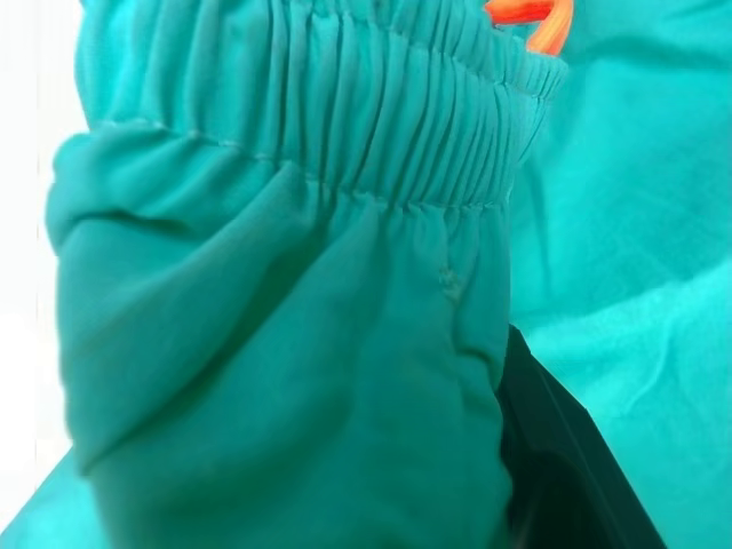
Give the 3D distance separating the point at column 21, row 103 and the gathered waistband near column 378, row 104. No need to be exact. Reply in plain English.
The distance is about 15 inches.
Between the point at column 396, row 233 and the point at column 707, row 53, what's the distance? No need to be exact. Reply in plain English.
6 inches
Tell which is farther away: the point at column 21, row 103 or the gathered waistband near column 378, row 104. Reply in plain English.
I think the point at column 21, row 103.
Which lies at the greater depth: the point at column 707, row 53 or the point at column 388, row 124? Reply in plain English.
I think the point at column 707, row 53.
